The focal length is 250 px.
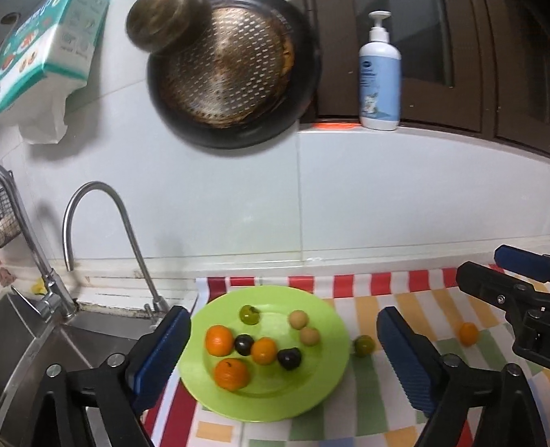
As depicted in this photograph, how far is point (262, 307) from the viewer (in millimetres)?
362

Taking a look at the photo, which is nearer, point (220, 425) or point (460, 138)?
point (220, 425)

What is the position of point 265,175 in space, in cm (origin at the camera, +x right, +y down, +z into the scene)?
(-1.3, -6.8, 34.8)

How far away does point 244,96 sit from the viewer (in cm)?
26.1

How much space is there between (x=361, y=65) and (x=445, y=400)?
1.250ft

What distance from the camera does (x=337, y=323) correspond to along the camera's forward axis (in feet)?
1.010

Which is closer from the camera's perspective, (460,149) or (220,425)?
(220,425)

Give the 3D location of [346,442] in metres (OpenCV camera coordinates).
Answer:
(0.071, 0.220, 0.172)

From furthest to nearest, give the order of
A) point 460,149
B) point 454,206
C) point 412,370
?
point 454,206 → point 460,149 → point 412,370

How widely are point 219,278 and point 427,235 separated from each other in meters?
0.367

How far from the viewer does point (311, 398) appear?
21.6cm

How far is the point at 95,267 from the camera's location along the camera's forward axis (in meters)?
0.432

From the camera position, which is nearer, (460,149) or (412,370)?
(412,370)

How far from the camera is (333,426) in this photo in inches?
7.61

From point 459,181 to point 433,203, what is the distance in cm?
6.4

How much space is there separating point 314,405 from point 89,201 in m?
0.481

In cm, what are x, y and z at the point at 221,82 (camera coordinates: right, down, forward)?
(-6.3, -16.4, 25.3)

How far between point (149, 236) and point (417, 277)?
474 mm

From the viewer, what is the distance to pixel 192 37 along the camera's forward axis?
0.218 metres

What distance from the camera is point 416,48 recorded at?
0.309 m

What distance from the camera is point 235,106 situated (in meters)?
0.268

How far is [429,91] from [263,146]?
1.019 ft

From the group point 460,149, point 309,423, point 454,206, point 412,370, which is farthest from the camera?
point 454,206
